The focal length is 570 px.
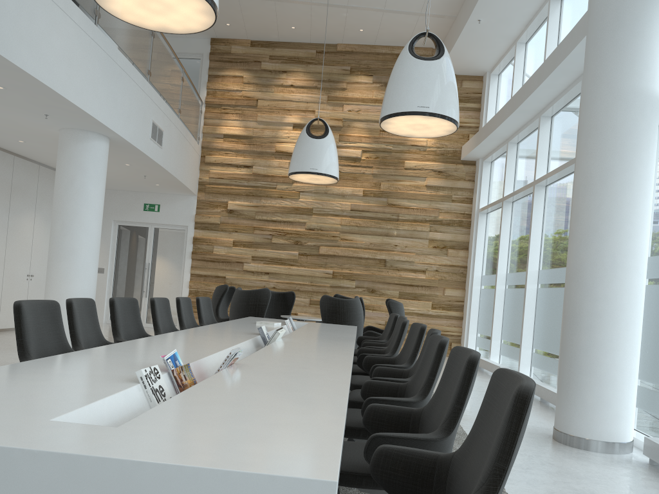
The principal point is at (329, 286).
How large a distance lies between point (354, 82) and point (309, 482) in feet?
40.7

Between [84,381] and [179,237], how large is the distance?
11.2 metres

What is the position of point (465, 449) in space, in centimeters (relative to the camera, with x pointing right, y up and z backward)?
(47, -57, -198)

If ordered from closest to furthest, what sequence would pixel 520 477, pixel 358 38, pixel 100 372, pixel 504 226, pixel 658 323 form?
pixel 100 372, pixel 520 477, pixel 658 323, pixel 504 226, pixel 358 38

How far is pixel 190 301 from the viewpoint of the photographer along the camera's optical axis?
684cm

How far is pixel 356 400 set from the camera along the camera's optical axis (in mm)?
4018

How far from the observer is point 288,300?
11.2 metres

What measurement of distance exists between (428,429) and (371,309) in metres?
9.77

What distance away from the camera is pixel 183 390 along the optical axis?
8.83 ft

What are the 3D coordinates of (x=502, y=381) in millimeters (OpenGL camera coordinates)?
(574, -317, -1896)

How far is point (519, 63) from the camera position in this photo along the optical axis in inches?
415

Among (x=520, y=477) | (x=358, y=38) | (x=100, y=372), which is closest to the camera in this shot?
(x=100, y=372)

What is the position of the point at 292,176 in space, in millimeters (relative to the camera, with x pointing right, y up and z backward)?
(-632, 1879, -9746)

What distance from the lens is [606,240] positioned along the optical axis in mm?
4959

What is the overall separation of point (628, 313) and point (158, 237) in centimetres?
1060

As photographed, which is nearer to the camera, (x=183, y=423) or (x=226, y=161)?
(x=183, y=423)

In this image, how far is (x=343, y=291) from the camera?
12621mm

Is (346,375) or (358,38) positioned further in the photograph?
(358,38)

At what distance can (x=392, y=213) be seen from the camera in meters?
12.5

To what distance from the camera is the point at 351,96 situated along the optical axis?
12.7 m

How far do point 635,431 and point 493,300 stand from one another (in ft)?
16.9

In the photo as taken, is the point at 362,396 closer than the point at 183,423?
No

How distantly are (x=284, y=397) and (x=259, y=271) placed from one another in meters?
10.6
